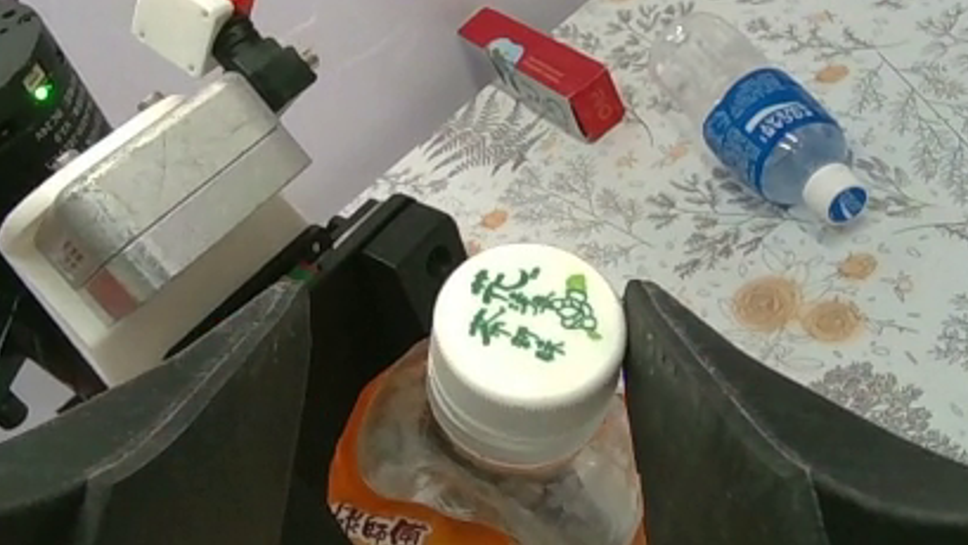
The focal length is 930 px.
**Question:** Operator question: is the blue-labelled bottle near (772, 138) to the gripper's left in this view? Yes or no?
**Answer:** No.

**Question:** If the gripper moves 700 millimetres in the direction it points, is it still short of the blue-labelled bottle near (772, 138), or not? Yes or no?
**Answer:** No.

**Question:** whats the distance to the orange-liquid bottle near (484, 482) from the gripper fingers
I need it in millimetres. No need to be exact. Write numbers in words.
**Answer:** Thirty-seven millimetres.

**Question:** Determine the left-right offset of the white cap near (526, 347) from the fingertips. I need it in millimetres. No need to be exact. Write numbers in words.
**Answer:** Right: nine millimetres.

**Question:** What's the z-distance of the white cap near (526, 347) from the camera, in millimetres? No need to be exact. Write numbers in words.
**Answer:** One hundred thirty-six millimetres.

